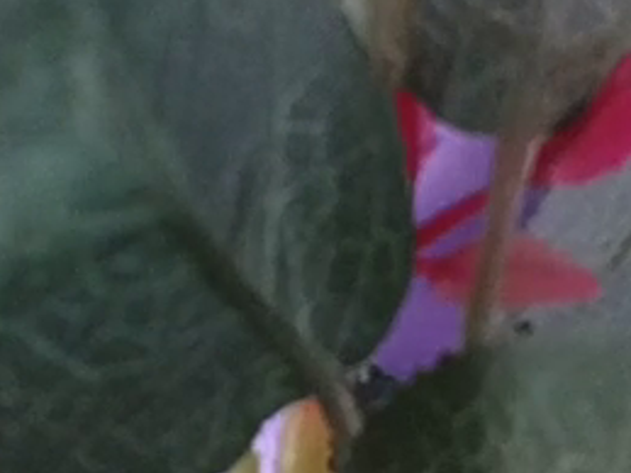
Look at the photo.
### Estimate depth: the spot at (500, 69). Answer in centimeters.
6.7

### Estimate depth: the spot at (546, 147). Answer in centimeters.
7.0

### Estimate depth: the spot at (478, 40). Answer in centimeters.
6.6

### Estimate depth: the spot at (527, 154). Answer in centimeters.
7.1

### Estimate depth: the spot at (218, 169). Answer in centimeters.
5.2

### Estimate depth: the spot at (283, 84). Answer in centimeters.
5.4

